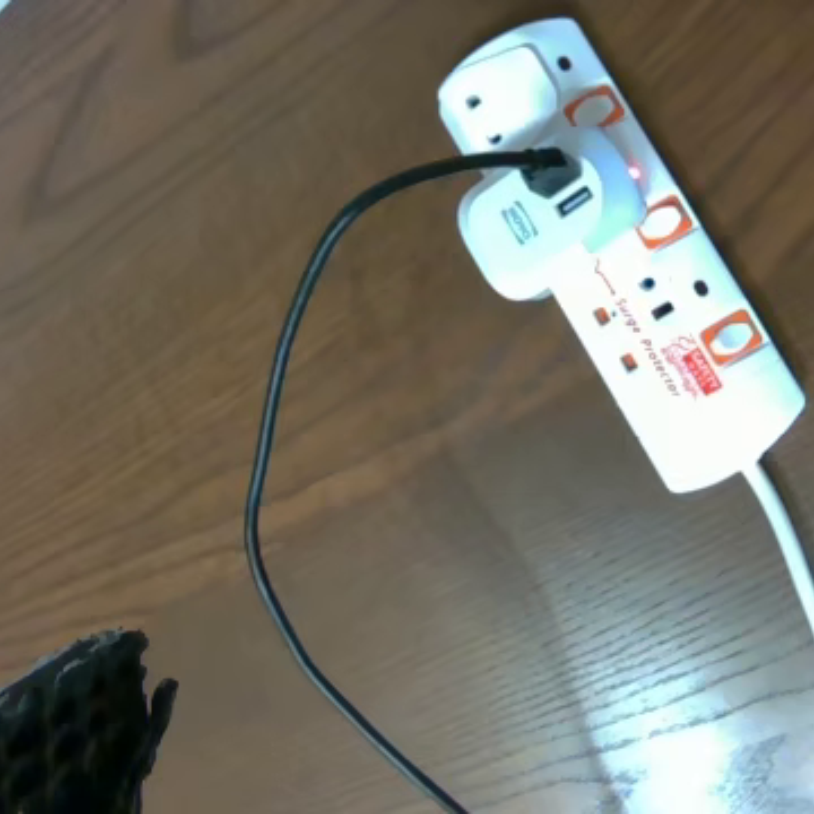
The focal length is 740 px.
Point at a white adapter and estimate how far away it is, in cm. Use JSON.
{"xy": [595, 240], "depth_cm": 27.6}
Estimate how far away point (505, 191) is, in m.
0.28
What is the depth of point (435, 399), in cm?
36.0
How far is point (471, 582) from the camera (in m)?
0.36
